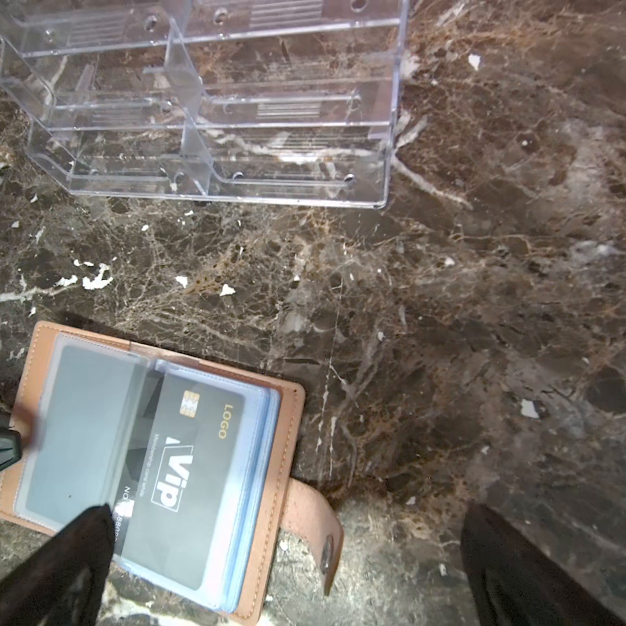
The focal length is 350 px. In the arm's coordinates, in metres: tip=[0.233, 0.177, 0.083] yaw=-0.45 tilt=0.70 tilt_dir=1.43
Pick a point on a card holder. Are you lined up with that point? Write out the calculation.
Card holder: pixel (294, 507)
Spot straight below the gripper: (324, 470)
Error right in the picture ≈ -0.014 m
Error up in the picture ≈ -0.015 m
Picture right, in the arm's axes = (cos(yaw), sin(yaw)) = (cos(-0.45), sin(-0.45)) = (0.900, -0.435)
Picture up, in the arm's axes = (-sin(yaw), cos(yaw)) = (0.435, 0.900)
Move = error right · picture right + error up · picture up = -0.014 · (0.900, -0.435) + (-0.015) · (0.435, 0.900) = (-0.019, -0.007) m
Goal = tip + move = (0.233, 0.177) + (-0.019, -0.007) = (0.214, 0.170) m
Length of the move = √((-0.019)² + (-0.007)²) = 0.02025 m
Lined up (within 0.02 m)? 0.02025 ≥ 0.02, so no
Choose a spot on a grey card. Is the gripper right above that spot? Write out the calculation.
Grey card: pixel (200, 412)
Spot straight below the gripper: (324, 470)
Error right in the picture ≈ -0.060 m
Error up in the picture ≈ 0.025 m
Picture right, in the arm's axes = (cos(yaw), sin(yaw)) = (cos(-0.45), sin(-0.45)) = (0.900, -0.435)
Picture up, in the arm's axes = (-sin(yaw), cos(yaw)) = (0.435, 0.900)
Move = error right · picture right + error up · picture up = -0.060 · (0.900, -0.435) + 0.025 · (0.435, 0.900) = (-0.043, 0.049) m
Goal = tip + move = (0.233, 0.177) + (-0.043, 0.049) = (0.190, 0.226) m
Length of the move = √((-0.043)² + 0.049²) = 0.065 m
Lined up (within 0.02 m)? 0.065 ≥ 0.02, so no
